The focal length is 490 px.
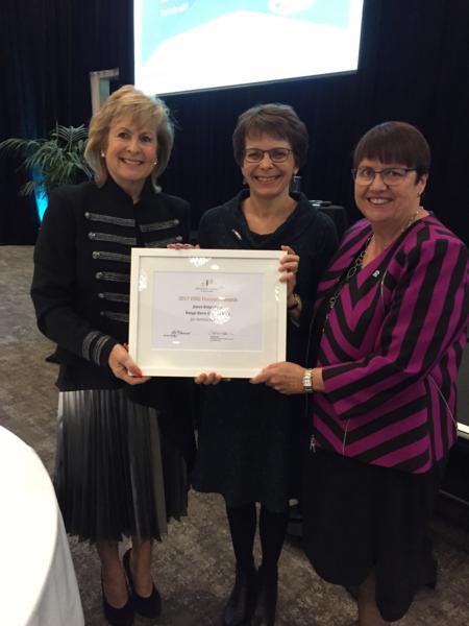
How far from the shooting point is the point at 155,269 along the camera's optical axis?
4.07ft

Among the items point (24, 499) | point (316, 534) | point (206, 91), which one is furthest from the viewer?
point (206, 91)

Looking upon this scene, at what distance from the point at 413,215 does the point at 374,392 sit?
16.6 inches

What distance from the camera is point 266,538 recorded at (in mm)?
1562

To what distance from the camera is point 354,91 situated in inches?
133

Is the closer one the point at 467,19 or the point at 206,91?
the point at 467,19

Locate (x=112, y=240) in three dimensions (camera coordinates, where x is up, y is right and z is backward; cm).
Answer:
(20, -34, -133)

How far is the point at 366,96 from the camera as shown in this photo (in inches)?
128

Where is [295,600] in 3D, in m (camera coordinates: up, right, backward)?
(-1.05, 0.22, -1.77)

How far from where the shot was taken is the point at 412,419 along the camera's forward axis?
113 centimetres

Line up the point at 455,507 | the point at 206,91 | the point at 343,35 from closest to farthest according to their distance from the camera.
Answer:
the point at 455,507, the point at 343,35, the point at 206,91

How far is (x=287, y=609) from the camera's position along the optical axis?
67.9 inches

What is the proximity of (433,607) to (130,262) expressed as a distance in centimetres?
165

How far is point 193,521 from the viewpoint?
218cm

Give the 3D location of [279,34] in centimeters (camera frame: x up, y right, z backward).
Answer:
(190, 31, -333)

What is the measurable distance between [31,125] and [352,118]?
6010 mm

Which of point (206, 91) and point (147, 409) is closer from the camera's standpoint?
point (147, 409)

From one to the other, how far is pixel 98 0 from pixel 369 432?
7.22m

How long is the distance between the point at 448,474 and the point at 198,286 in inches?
73.0

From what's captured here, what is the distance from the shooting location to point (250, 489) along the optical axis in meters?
1.47

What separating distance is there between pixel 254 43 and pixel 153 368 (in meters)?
3.10

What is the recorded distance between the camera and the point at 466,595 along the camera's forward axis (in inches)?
72.7
